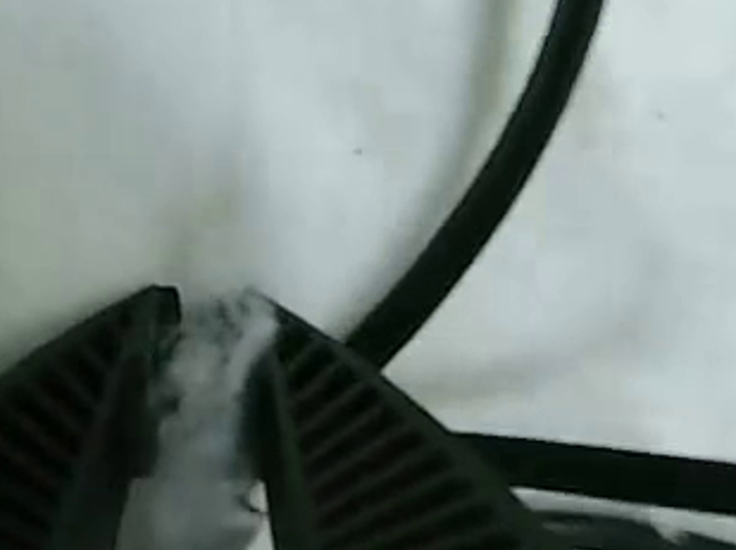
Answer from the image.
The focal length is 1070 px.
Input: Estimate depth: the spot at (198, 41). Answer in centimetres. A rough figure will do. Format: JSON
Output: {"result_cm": 10}
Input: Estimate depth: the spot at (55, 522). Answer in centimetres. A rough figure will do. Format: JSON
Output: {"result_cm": 9}
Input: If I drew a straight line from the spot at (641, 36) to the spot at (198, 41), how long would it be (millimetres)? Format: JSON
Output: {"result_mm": 42}
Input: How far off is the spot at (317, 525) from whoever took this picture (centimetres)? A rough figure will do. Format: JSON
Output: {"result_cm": 10}
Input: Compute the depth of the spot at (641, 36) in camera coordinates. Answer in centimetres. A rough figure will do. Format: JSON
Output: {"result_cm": 10}
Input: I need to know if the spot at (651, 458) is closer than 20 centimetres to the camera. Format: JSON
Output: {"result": true}
